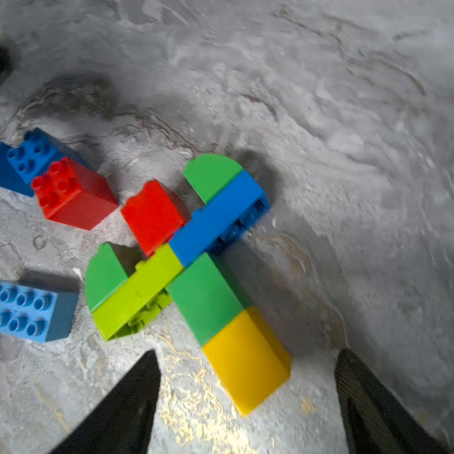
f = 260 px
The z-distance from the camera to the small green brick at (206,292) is 0.15 m.
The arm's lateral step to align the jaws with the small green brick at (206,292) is 0.03 m to the left.
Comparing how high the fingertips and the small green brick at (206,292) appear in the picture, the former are lower.
